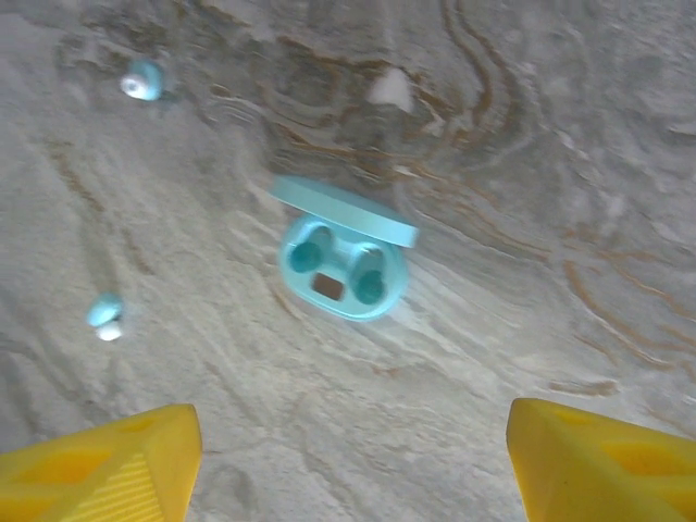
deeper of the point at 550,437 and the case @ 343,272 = The case @ 343,272
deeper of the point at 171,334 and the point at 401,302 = The point at 171,334
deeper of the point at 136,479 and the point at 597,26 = The point at 597,26
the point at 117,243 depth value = 25.1 cm
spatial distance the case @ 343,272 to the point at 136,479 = 12.2 cm
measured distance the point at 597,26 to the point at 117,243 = 26.2 cm
